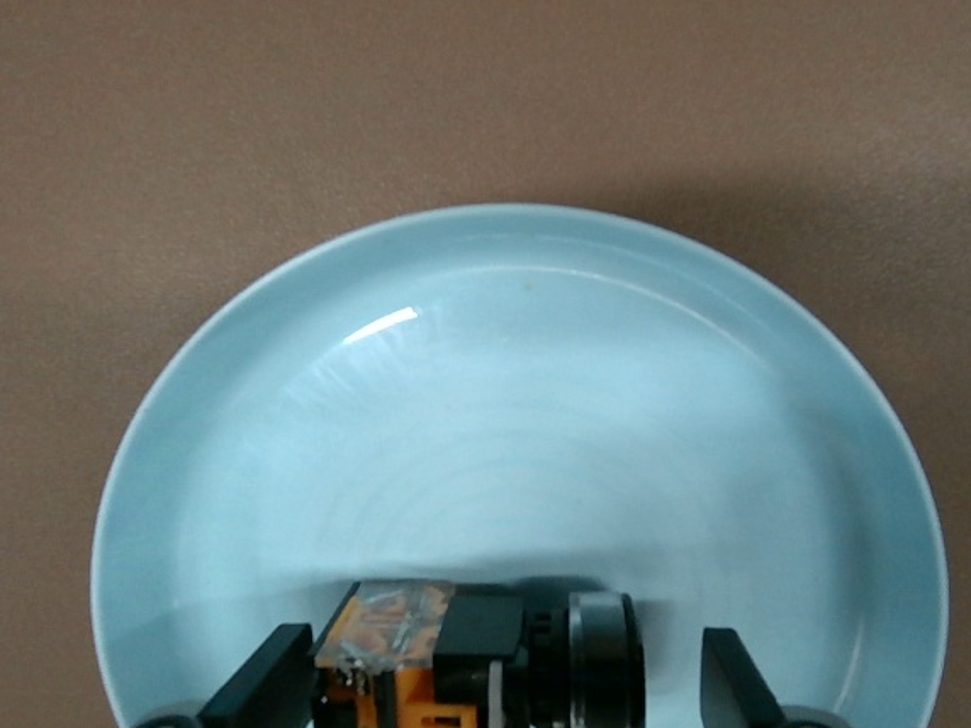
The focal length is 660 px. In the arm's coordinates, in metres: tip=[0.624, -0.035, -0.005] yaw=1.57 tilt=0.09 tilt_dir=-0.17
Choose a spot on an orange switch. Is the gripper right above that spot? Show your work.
Orange switch: pixel (484, 686)
Where the gripper would land: (507, 663)
Offset right in the picture ≈ -0.002 m
Offset up in the picture ≈ 0.014 m, ignoring height (the point only appears below the landing spot because of the viewpoint)
Picture right, in the arm's axes = (cos(yaw), sin(yaw)) = (cos(1.57), sin(1.57)) = (0.001, 1.000)
Picture up, in the arm's axes = (-sin(yaw), cos(yaw)) = (-1.000, 0.001)
Move = offset right · picture right + offset up · picture up = -0.002 · (0.001, 1.000) + 0.014 · (-1.000, 0.001) = (-0.014, -0.002) m
Target = tip + move = (0.624, -0.035) + (-0.014, -0.002) = (0.610, -0.037) m
Distance to move = √((-0.014)² + (-0.002)²) = 0.014 m
Lined up (within 0.02 m)? 0.014 < 0.02, so yes
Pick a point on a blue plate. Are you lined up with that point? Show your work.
Blue plate: pixel (511, 375)
Where the gripper would land: (507, 663)
Offset right in the picture ≈ 0.003 m
Offset up in the picture ≈ 0.072 m
Picture right, in the arm's axes = (cos(yaw), sin(yaw)) = (cos(1.57), sin(1.57)) = (0.001, 1.000)
Picture up, in the arm's axes = (-sin(yaw), cos(yaw)) = (-1.000, 0.001)
Move = offset right · picture right + offset up · picture up = 0.003 · (0.001, 1.000) + 0.072 · (-1.000, 0.001) = (-0.072, 0.003) m
Target = tip + move = (0.624, -0.035) + (-0.072, 0.003) = (0.552, -0.032) m
Distance to move = √((-0.072)² + 0.003²) = 0.072 m
Lined up (within 0.02 m)? 0.072 ≥ 0.02, so no
